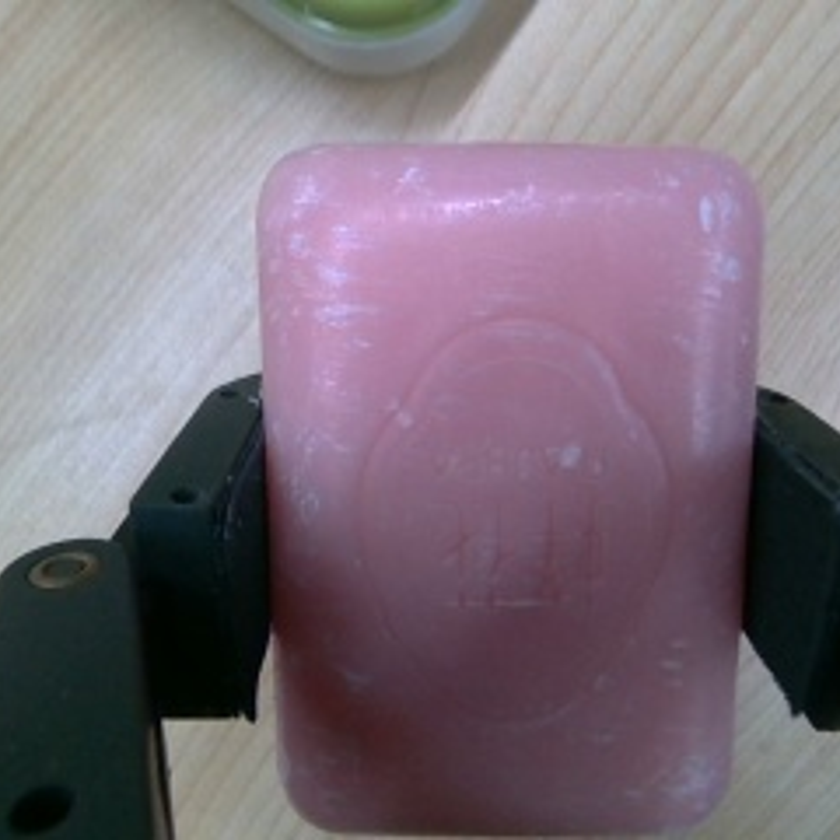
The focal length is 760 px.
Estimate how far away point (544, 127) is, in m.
0.156
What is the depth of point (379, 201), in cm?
6.7
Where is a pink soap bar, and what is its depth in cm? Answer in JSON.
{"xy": [512, 285], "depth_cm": 6.7}
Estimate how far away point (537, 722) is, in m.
0.074
